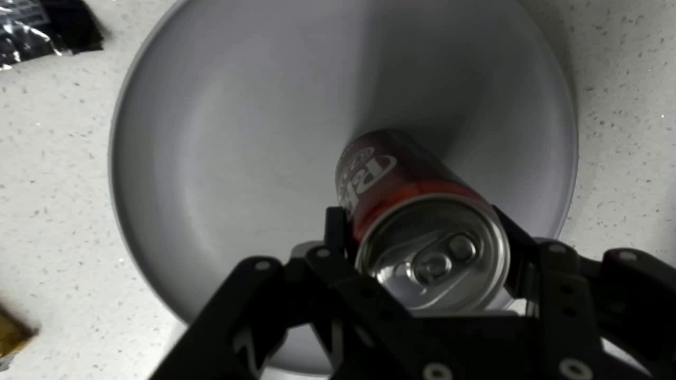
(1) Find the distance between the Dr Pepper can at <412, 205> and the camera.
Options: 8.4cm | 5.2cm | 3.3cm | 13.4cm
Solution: 13.4cm
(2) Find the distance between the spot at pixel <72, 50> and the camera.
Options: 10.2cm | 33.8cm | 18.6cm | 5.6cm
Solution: 18.6cm
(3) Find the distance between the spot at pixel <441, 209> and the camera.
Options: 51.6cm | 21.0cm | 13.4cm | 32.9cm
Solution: 13.4cm
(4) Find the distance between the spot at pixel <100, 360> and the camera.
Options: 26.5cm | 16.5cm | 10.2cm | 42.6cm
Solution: 26.5cm
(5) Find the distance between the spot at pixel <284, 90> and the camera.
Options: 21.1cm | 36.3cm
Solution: 21.1cm
